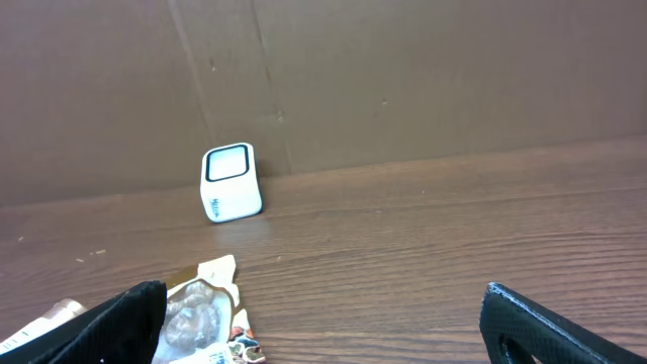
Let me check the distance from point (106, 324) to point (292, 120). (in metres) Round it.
0.57 metres

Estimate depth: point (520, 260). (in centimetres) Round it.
35 centimetres

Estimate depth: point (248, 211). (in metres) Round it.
0.53 metres

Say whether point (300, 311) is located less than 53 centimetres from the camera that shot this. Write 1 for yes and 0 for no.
1

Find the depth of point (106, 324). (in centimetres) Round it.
7 centimetres

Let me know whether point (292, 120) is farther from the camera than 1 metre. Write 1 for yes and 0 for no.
0

